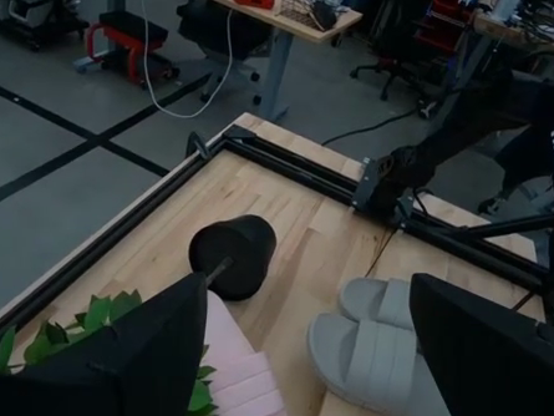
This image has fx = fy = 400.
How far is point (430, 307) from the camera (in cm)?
9.6
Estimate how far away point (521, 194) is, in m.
2.303
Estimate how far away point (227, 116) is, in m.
2.713
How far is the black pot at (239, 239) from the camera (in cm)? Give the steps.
True size ≈ 11.1 cm
Opposite edges: (208, 225), (263, 280)
Size in the image = √((263 - 208)² + (280 - 225)²) = 78 px
Distance = focal length · true size / size in the image = 400 · 11.1 / 78 = 56.9 cm
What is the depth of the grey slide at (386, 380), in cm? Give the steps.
True size ≈ 10.8 cm
Opposite edges: (374, 410), (407, 330)
Size in the image = √((407 - 374)² + (410 - 330)²) = 87 px
Distance = focal length · true size / size in the image = 400 · 10.8 / 87 = 49.7 cm
